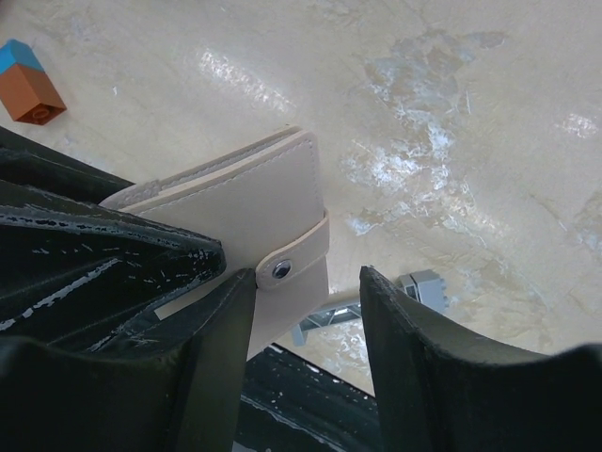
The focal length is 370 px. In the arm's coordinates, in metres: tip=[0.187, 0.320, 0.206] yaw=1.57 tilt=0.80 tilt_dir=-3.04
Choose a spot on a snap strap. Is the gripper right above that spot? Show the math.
Snap strap: pixel (293, 265)
Going straight down, the gripper lands at: (308, 270)
Offset right in the picture ~ -0.006 m
Offset up in the picture ~ 0.003 m
Picture right, in the arm's axes = (cos(yaw), sin(yaw)) = (cos(1.57), sin(1.57)) = (0.001, 1.000)
Picture up, in the arm's axes = (-sin(yaw), cos(yaw)) = (-1.000, 0.001)
Move = offset right * picture right + offset up * picture up = -0.006 * (0.001, 1.000) + 0.003 * (-1.000, 0.001) = (-0.003, -0.006) m
Target = tip + move = (0.187, 0.320) + (-0.003, -0.006) = (0.184, 0.314) m
Length of the move = sqrt((-0.003)**2 + (-0.006)**2) = 0.007 m
Lined up (within 0.02 m)? 0.007 < 0.02, so yes
